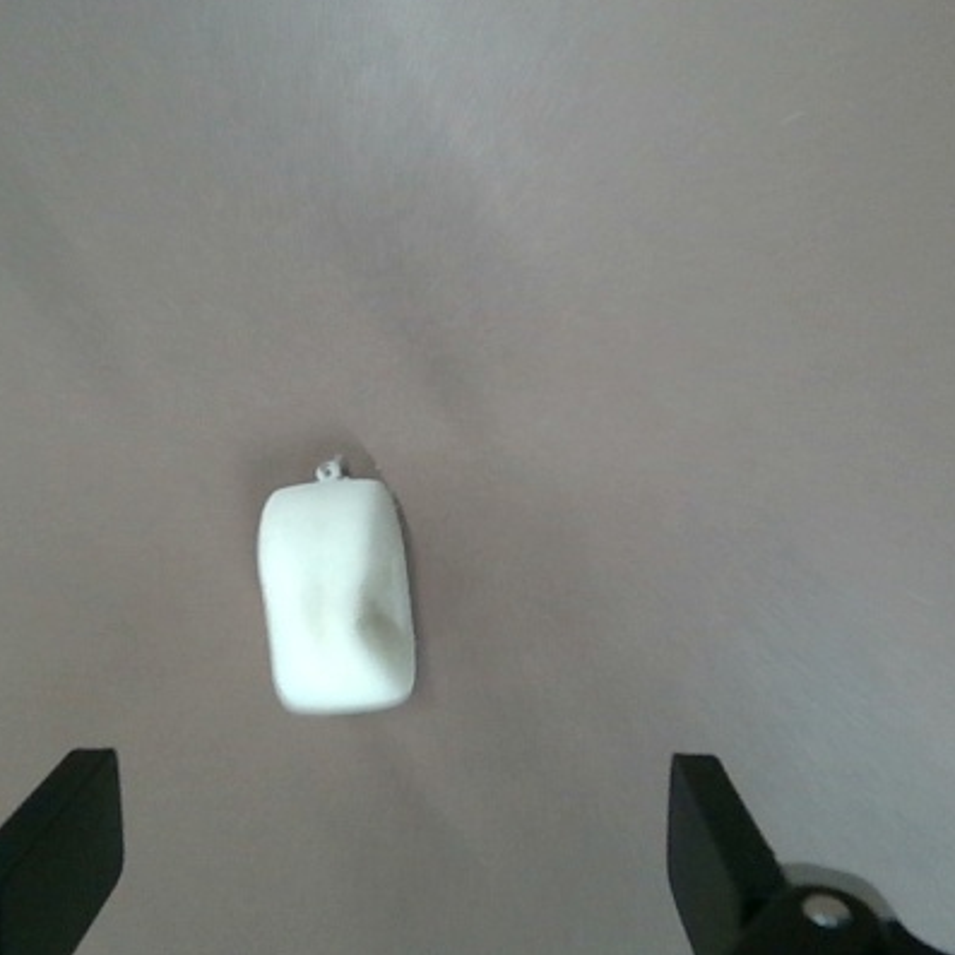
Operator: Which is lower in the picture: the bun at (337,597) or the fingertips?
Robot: In the picture, the fingertips appear lower than the bun at (337,597).
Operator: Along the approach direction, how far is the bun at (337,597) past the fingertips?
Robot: The bun at (337,597) is 8.2 cm ahead.
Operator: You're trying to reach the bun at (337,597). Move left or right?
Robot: Left, as far as I can tell.
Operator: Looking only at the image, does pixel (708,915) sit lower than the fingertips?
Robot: Yes.
